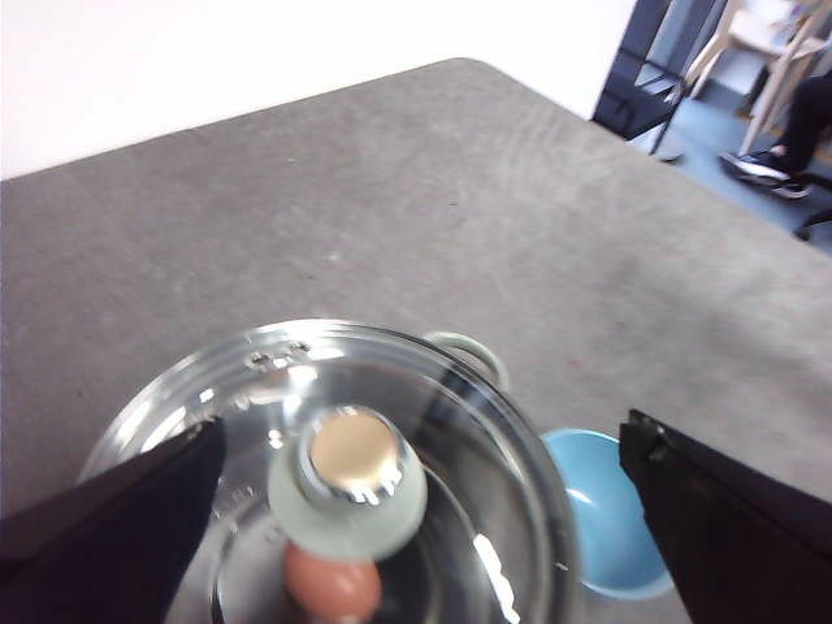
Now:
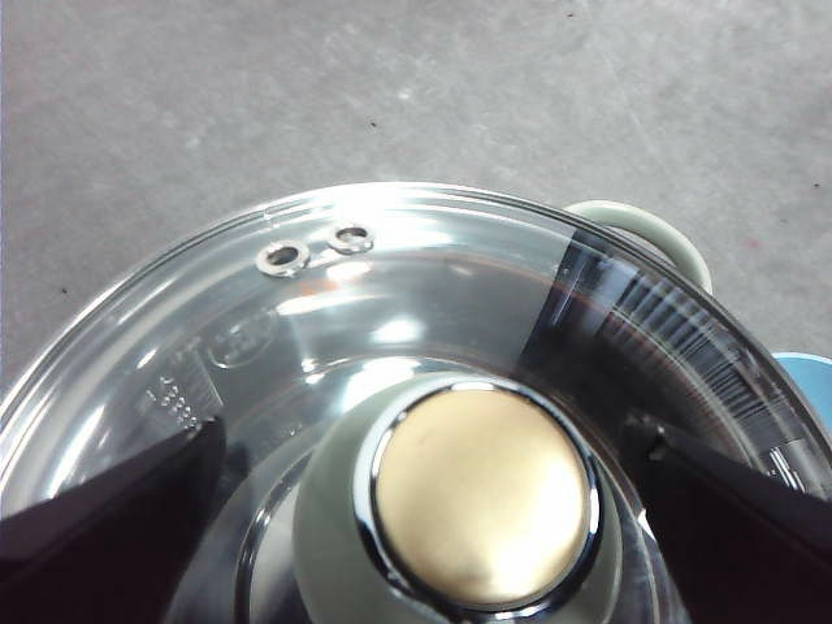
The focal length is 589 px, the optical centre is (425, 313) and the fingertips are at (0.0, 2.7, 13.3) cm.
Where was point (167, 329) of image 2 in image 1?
[193, 401]
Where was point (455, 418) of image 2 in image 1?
[346, 425]
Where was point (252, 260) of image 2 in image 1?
[242, 361]
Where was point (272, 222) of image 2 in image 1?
[251, 342]
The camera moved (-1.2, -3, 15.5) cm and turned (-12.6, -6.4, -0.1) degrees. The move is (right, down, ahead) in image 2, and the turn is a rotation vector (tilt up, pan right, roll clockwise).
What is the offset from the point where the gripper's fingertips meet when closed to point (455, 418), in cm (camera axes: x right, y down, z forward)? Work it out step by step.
Same point in image 1: (346, 425)
Lens distortion: small
Corrected for the turn = (346, 425) rotated by (12.6, 6.4, 0.1) degrees = (413, 294)
Shift in y = 294 - 418 = -124 px
Pixels from centre = 294 - 313 = -19 px
Depth = (focal length * move down - pixels from centre * move ahead) / shift = (589 * (-3) - (-19) * 15.5) / (-124) = (-1767 - (-294.5)) / (-124) = -1472.5 / (-124) = 11.9 cm
Right of the camera = (x - centre x) * depth / focal length = (455 - 425) * 11.9 / 589 = 0.6 cm
Down from the camera = (y - centre y) * depth / focal length = (418 - 313) * 11.9 / 589 = 2.1 cm
From the fingertips = (right, down, depth) - fingertips = (0.6, 2.1, 11.9) - (0.0, 2.7, 13.3) = (0.6, -0.6, -1.4) cm
Between the fingers? maybe
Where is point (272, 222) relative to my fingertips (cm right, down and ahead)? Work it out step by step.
Same point in image 1: (251, 342)
Lens distortion: small
Corrected for the turn = (251, 342) rotated by (12.6, 6.4, 0.1) degrees = (319, 212)
Shift in x = 319 - 272 = 47 px
Pixels from centre = 319 - 425 = -106 px
Depth = (focal length * move right - pixels from centre * move ahead) / shift = (589 * (-1.2) - (-106) * 15.5) / 47 = (-706.8 - (-1643)) / 47 = 936.2 / 47 = 19.9 cm
Right of the camera = (x - centre x) * depth / focal length = (272 - 425) * 19.9 / 589 = -5.2 cm
Down from the camera = (y - centre y) * depth / focal length = (222 - 313) * 19.9 / 589 = -3.1 cm
From the fingertips = (right, down, depth) - fingertips = (-5.2, -3.1, 19.9) - (0.0, 2.7, 13.3) = (-5.2, -5.8, 6.6) cm
Between the fingers? no
